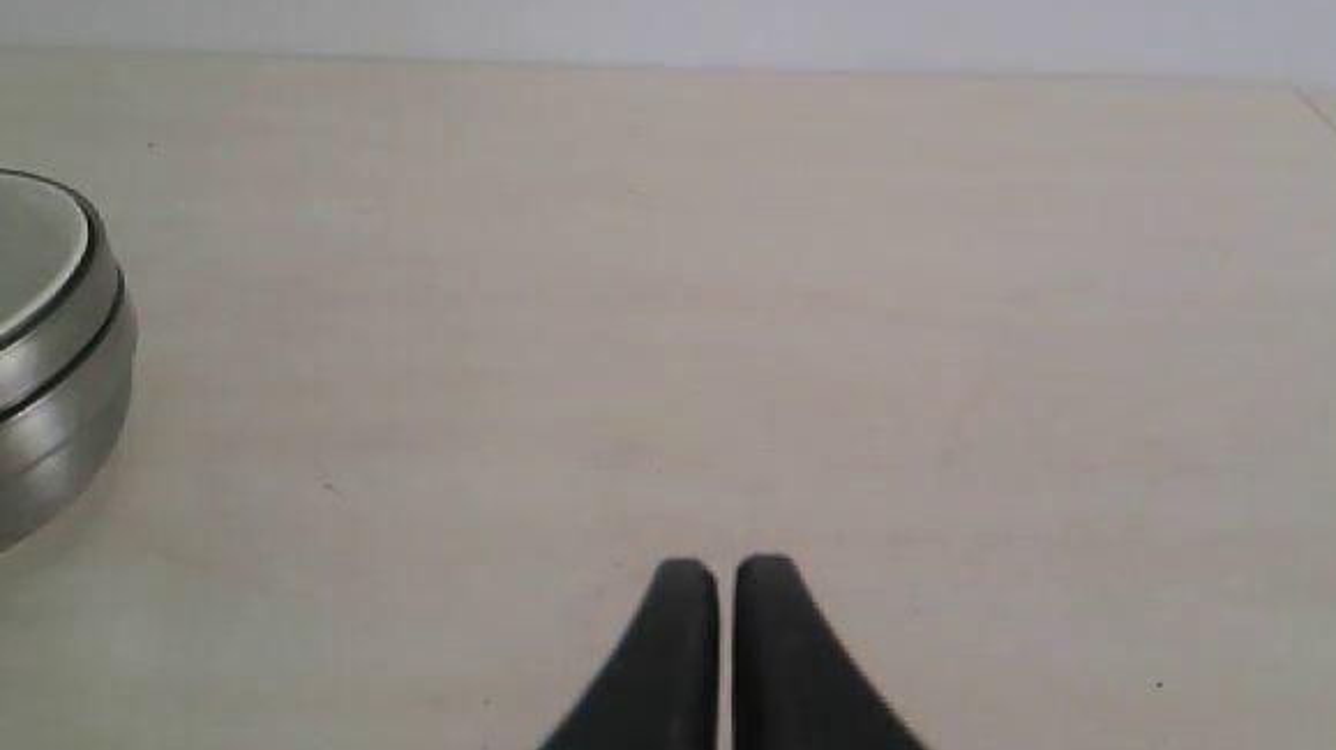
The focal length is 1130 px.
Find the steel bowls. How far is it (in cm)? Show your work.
Pixel: (58, 407)
Edges: (68, 188), (68, 504)
Size in the image = 504 - 188 = 316 px
True size ~ 9.5 cm
Depth = focal length * true size / size in the image = 1130 * 9.5 / 316 = 34.0 cm
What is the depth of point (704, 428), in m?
0.396
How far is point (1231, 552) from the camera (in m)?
0.360
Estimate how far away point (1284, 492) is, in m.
0.385
